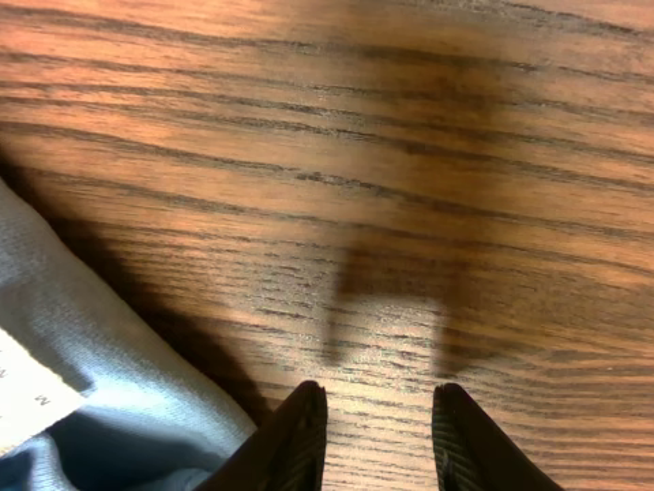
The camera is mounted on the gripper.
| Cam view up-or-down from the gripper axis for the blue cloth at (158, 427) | down |
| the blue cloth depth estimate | 11 centimetres |
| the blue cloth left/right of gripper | left |
